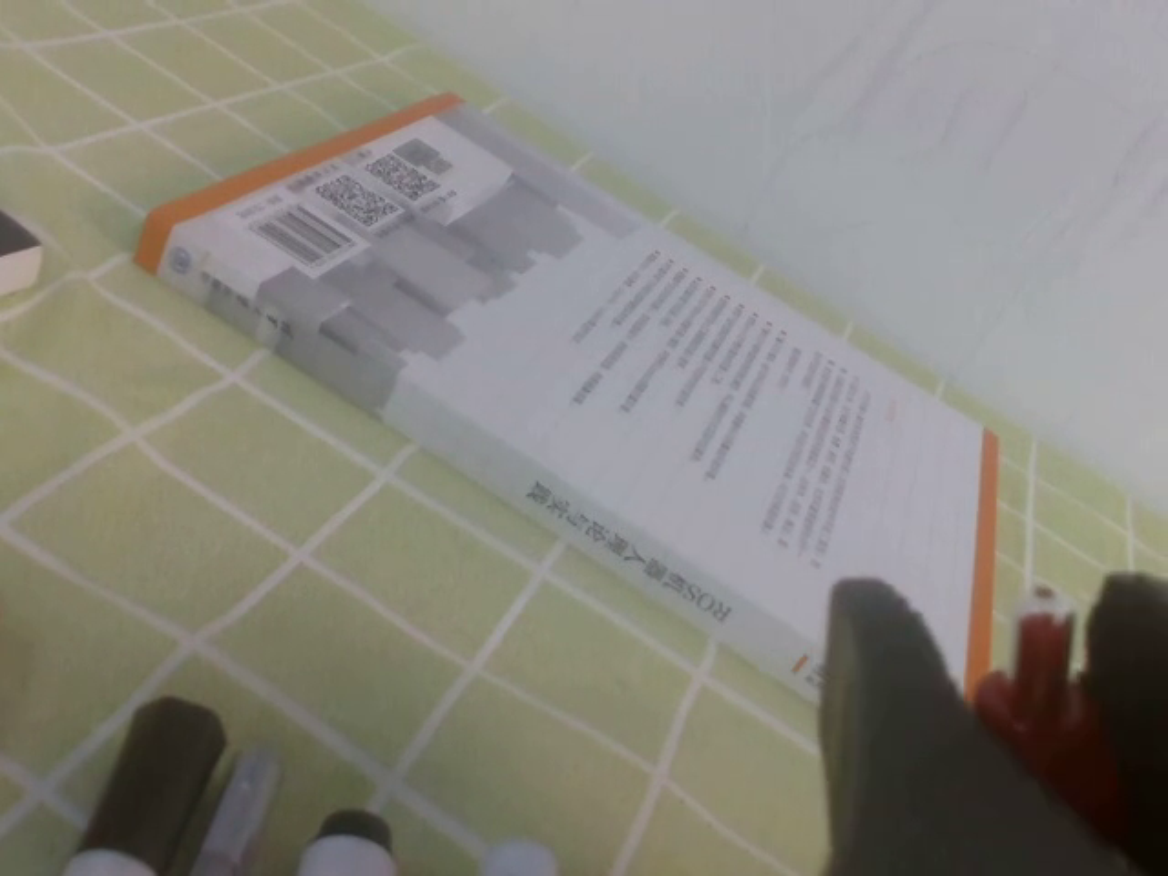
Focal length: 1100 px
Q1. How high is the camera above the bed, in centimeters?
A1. It's 18.3 cm up.

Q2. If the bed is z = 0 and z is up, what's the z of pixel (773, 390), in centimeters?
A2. Its height is 1.6 cm.

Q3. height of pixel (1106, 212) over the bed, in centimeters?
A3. Its height is 9.3 cm.

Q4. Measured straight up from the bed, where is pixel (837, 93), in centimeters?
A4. Its height is 7.7 cm.

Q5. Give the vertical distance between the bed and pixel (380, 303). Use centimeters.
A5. Its height is 1.6 cm.

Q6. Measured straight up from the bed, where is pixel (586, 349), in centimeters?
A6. Its height is 1.7 cm.

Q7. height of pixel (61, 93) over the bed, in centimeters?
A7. It's 0.0 cm up.

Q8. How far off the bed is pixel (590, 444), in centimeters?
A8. Its height is 1.5 cm.

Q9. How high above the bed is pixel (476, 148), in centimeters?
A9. It's 1.7 cm up.

